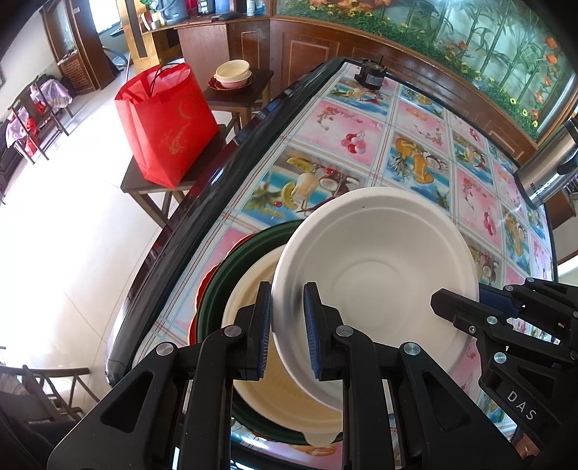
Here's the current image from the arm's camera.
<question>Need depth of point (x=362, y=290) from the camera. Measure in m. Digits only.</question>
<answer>0.144</answer>
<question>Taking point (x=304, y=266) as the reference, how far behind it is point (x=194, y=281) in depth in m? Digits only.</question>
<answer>0.099</answer>
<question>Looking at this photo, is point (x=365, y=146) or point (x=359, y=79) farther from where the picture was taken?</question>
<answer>point (x=359, y=79)</answer>
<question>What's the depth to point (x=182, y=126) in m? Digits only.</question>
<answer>0.447</answer>
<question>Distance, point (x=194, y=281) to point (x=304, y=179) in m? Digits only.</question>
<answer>0.180</answer>
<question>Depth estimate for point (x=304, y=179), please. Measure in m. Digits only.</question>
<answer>0.279</answer>
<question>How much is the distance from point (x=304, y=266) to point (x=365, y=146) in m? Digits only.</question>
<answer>0.272</answer>
